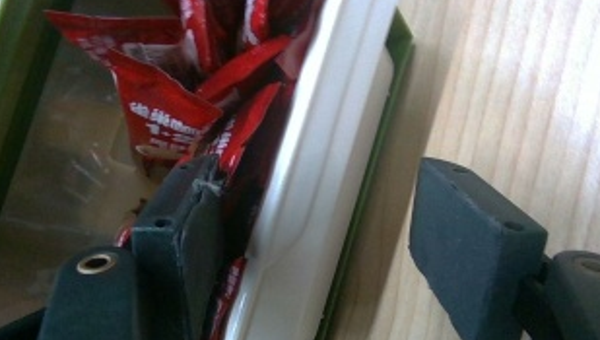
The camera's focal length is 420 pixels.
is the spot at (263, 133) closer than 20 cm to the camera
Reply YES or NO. YES
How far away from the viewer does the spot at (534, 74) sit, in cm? 12.7 cm
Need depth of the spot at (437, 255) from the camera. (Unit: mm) 92 mm
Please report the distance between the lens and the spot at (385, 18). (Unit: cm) 12.7 cm
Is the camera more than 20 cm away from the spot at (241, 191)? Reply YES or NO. NO
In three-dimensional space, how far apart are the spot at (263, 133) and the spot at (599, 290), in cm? 7.9 cm
